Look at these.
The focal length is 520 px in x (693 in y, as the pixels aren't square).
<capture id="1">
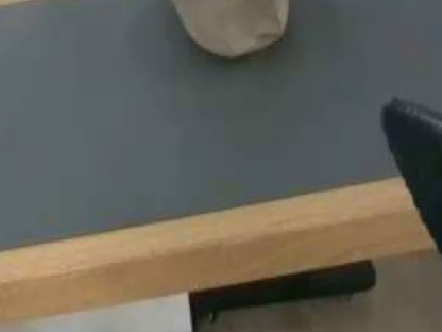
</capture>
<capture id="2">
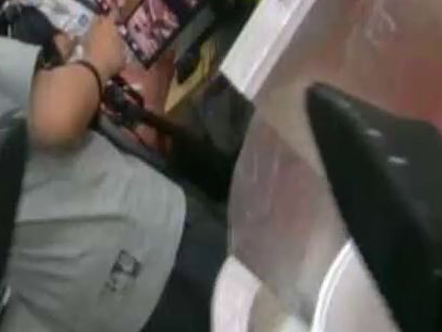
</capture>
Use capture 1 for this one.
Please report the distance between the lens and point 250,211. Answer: 275 mm
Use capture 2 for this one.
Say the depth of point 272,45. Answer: 415 mm
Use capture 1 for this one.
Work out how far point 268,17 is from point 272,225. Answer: 164 mm
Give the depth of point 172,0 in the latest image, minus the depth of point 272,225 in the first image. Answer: 1087 mm
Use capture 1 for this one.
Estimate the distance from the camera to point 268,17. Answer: 391 mm
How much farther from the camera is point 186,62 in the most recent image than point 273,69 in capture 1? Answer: 1127 mm
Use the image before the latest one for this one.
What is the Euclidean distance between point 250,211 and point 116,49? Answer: 227 mm
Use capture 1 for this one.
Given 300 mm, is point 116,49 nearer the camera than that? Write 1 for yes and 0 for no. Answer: 0
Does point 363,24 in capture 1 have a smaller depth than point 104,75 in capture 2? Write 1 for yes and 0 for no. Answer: 1
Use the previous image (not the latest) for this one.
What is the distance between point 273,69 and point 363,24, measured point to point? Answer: 93 mm
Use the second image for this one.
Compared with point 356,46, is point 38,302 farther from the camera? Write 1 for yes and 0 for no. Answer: 1
